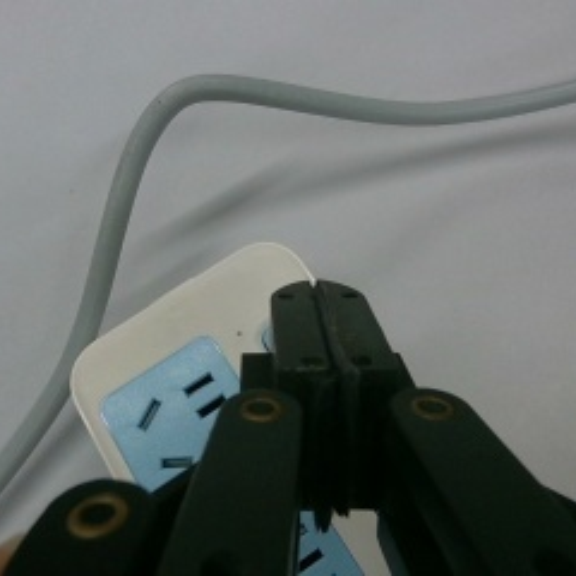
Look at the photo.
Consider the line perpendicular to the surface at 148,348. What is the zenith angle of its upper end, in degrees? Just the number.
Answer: 2
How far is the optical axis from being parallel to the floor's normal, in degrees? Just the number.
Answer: 17
